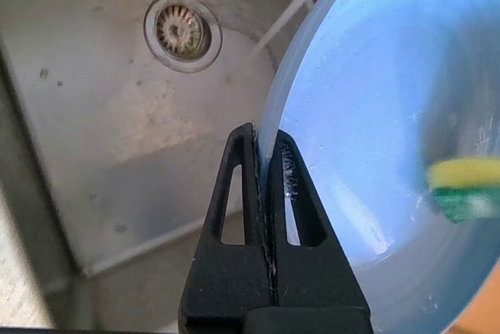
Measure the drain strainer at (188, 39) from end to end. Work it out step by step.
Real size ≈ 11.9 cm
Edges: (152, 3), (212, 62)
Apparent size = √((212 − 152)² + (62 − 3)²) = 84 px
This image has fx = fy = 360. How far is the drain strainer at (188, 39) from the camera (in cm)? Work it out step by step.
Depth = focal length × real size / apparent size = 360 × 11.9 / 84 = 51.0 cm
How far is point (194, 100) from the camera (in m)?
0.52
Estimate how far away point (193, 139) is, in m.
0.51
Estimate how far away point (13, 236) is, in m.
0.23
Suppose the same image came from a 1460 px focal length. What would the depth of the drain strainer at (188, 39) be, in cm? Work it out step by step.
Depth = focal length × real size / apparent size = 1460 × 11.9 / 84 = 206.8 cm
